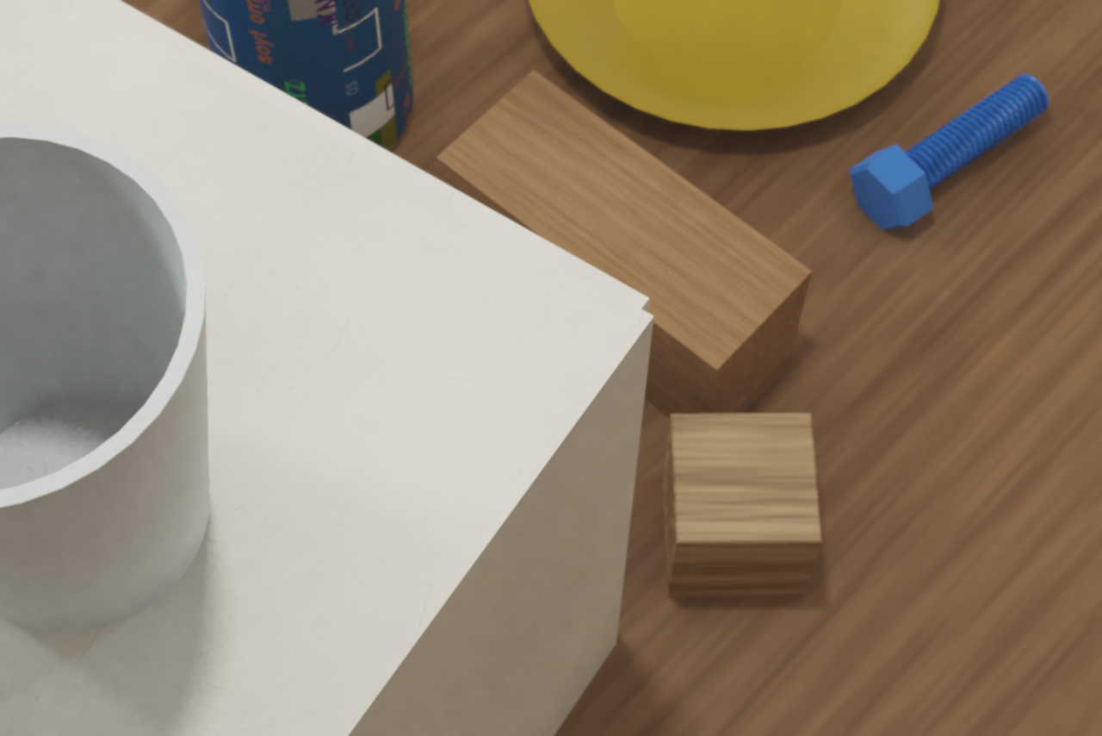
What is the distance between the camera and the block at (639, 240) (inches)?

23.4

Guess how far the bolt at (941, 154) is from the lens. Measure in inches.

25.6

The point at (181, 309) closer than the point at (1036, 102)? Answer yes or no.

Yes

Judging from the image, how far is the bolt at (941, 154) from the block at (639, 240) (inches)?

4.9

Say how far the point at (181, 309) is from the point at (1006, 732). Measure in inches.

13.0

